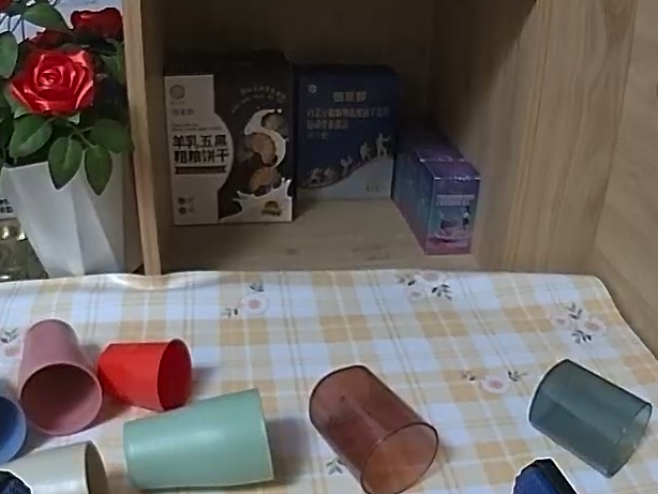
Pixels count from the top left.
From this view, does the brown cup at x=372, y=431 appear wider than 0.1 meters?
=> nope
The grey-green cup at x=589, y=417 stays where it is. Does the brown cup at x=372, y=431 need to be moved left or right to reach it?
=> right
